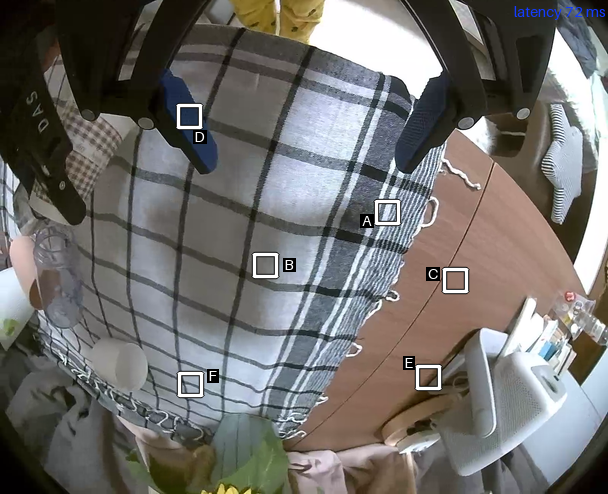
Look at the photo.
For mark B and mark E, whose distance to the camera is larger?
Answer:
mark E
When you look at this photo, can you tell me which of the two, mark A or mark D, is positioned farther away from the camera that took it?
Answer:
mark A
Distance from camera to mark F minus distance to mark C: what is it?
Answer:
4.4 cm
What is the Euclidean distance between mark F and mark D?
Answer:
30.2 cm
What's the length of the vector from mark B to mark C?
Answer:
17.3 cm
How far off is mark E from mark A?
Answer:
23.4 cm
